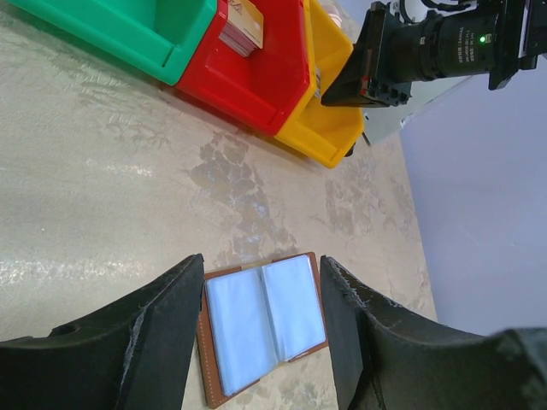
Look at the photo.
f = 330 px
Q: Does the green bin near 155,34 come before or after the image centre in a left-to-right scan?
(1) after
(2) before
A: 2
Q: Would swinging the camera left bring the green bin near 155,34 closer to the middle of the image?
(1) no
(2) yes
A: 2
